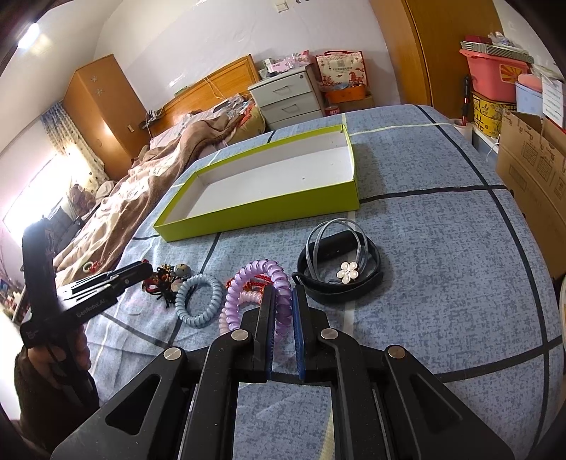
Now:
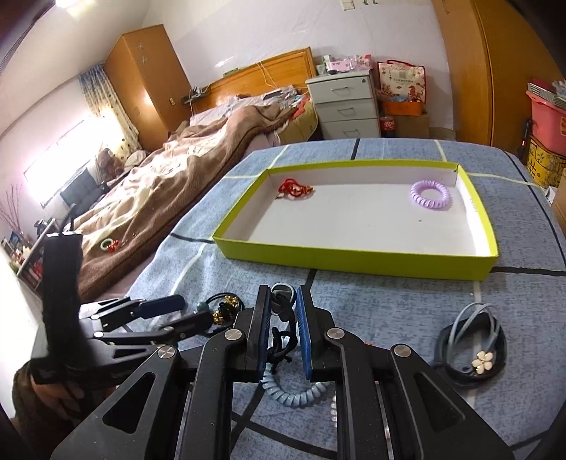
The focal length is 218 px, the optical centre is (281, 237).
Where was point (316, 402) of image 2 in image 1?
[211, 322]
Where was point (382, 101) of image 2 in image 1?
[325, 92]
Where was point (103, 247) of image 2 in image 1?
[85, 269]
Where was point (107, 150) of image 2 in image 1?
[77, 186]
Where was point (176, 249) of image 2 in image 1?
[136, 247]
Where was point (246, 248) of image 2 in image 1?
[174, 227]
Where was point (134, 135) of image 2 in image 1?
[100, 167]
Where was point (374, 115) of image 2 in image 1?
[316, 107]
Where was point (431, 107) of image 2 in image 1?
[375, 88]
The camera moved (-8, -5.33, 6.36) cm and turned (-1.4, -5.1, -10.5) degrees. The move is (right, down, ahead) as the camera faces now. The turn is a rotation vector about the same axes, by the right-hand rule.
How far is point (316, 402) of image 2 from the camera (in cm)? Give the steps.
In image 1: (211, 322)
Lens distortion: too large to triangulate
Depth by eye ≈ 11.6 cm
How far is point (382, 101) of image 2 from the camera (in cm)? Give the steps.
In image 1: (325, 92)
Lens distortion: too large to triangulate
Depth by eye ≈ 116.3 cm
